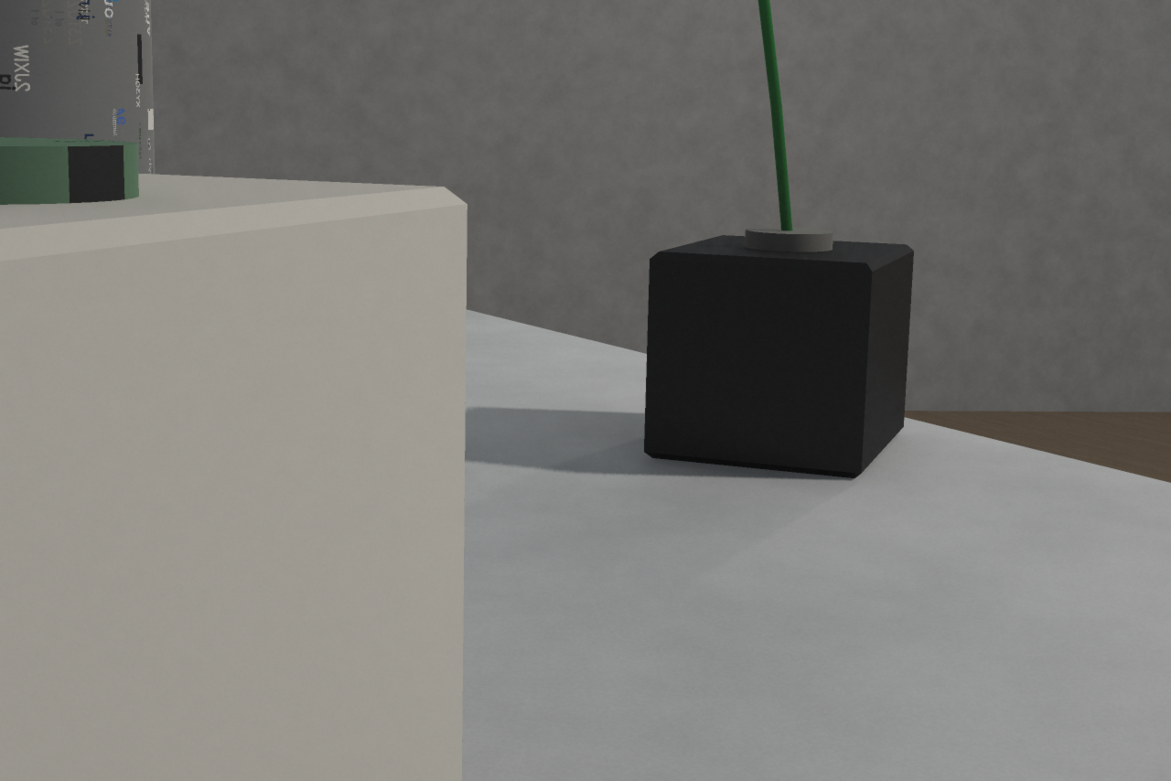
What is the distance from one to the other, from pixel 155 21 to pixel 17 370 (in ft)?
13.14

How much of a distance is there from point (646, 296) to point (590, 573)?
378.5cm

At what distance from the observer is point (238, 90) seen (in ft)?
12.91

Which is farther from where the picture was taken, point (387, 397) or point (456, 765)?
point (456, 765)

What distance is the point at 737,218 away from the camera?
410.0cm

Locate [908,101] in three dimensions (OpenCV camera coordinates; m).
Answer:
(0.822, -0.736, 4.085)

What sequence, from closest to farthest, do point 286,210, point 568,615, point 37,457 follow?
1. point 37,457
2. point 286,210
3. point 568,615

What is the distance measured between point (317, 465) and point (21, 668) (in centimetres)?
4.4

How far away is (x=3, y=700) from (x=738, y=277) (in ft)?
1.10

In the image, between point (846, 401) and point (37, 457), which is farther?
point (846, 401)

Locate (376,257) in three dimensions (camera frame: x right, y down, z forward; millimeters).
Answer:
(-21, -14, 165)

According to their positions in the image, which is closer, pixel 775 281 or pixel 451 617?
pixel 451 617

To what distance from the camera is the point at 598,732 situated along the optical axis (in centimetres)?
25.7

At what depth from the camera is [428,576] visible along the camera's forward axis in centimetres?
18.4

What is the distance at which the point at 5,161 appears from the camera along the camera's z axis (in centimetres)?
13.9

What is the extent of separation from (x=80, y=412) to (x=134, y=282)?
0.01 meters

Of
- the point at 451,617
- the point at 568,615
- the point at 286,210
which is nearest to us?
the point at 286,210

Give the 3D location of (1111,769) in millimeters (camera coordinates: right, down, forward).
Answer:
(81, 58, 247)

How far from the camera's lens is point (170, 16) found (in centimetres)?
389.1

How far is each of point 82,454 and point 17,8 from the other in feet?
1.26

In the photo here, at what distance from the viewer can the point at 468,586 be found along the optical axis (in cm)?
33.2

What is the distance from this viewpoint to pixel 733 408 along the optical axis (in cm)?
44.4

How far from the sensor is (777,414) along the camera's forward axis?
440 mm
